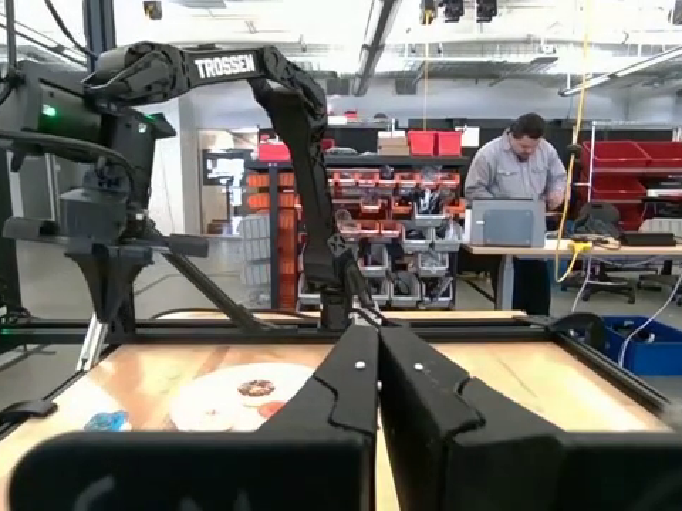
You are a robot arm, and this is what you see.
Question: Looking at this photo, what's the depth of pixel (600, 408)?
Answer: 0.536 metres

Question: Give me the depth of pixel (70, 239).
Answer: 0.426 metres

Question: Along the viewing direction, how far away is the person seen at (520, 163)?
Answer: 2.375 metres

Question: what's the real distance the person seen at (520, 163) to pixel (600, 408)
Answer: 2.047 metres

Question: Pixel (307, 175) is how far from pixel (472, 483)?
Answer: 0.662 metres

Question: What's the z-distance of pixel (318, 203) from the camera?
Answer: 0.707 metres

